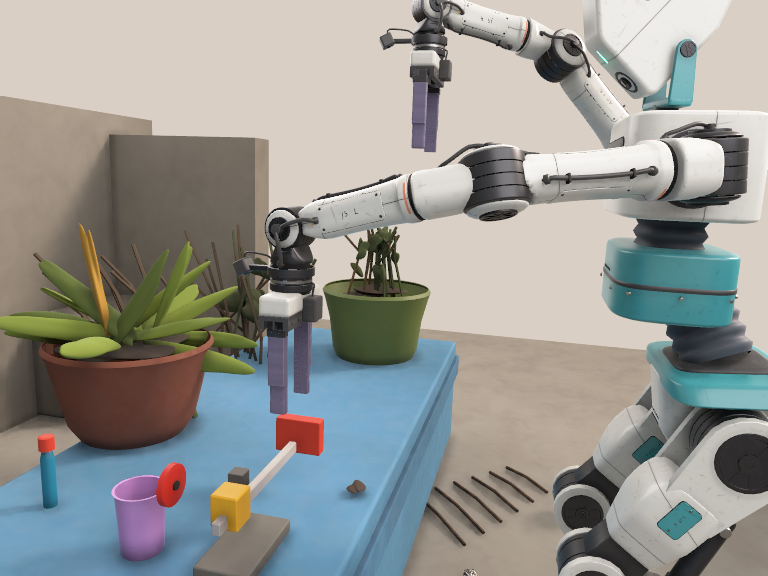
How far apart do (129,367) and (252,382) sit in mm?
631

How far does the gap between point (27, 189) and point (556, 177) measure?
2461 mm

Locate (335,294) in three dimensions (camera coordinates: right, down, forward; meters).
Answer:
(-0.173, 0.023, 2.132)

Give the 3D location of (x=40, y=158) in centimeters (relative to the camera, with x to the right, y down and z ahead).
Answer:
(-146.3, -55.1, 254.8)

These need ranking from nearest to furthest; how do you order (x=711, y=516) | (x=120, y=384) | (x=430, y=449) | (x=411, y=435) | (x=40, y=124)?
1. (x=711, y=516)
2. (x=120, y=384)
3. (x=411, y=435)
4. (x=430, y=449)
5. (x=40, y=124)

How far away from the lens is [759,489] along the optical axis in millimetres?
924

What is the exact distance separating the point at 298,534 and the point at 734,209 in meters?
0.930

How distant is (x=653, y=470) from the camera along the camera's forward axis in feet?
3.348

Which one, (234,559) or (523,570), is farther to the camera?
(523,570)

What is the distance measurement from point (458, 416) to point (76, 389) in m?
1.827

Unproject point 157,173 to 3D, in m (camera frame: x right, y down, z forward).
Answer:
(-1.103, -0.558, 2.914)

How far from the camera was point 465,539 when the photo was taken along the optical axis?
184.9cm

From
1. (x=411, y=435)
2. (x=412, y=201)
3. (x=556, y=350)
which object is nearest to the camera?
(x=412, y=201)

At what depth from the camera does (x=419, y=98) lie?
3.629 feet

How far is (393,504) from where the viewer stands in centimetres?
136.6

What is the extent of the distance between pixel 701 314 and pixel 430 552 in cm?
117.1

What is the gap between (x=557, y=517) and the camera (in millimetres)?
1287

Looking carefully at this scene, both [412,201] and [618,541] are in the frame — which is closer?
[412,201]

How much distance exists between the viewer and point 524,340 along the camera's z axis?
4216mm

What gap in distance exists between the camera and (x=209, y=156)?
9.293 ft

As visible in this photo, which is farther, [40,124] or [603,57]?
[40,124]

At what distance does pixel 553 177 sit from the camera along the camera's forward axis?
736 millimetres

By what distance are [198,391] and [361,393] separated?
1.740ft
